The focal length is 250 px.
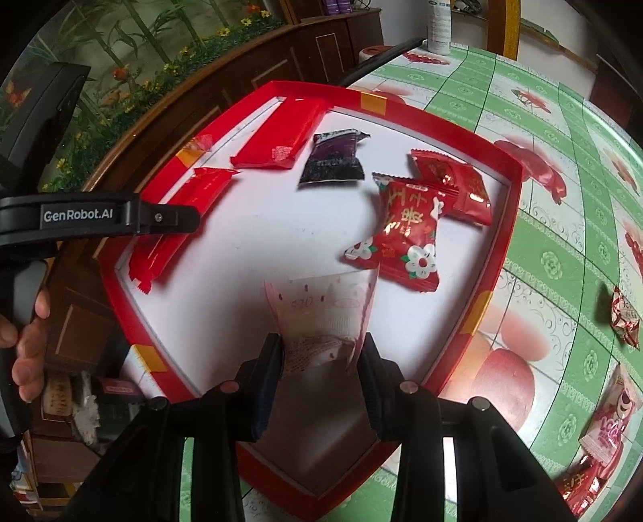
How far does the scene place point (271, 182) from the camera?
0.18 meters

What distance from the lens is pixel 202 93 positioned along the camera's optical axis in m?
0.60

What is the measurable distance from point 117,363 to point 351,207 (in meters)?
0.24

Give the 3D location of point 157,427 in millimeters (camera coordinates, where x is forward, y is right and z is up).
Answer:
(53, -48, -46)

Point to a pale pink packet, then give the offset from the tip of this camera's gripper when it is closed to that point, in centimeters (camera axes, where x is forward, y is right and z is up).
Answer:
(321,309), offset (-2.0, 0.1, 2.2)

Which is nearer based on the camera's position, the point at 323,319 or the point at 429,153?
the point at 323,319

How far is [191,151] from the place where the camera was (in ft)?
0.62

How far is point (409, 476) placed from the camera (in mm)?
41

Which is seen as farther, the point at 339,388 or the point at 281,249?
the point at 281,249

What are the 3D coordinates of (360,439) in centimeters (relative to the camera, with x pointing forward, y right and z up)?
(10.9, 2.3, -8.6)

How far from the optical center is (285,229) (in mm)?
159

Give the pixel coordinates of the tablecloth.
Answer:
[562, 169]

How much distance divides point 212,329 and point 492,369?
173mm

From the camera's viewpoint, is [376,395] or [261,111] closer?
[376,395]

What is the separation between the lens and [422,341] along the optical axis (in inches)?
4.75

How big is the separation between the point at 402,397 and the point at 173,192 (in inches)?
9.52

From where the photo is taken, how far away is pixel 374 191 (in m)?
0.16

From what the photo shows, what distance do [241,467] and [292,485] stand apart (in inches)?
1.24

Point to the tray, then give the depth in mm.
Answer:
[507, 225], 115 mm

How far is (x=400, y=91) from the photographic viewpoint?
0.21 metres
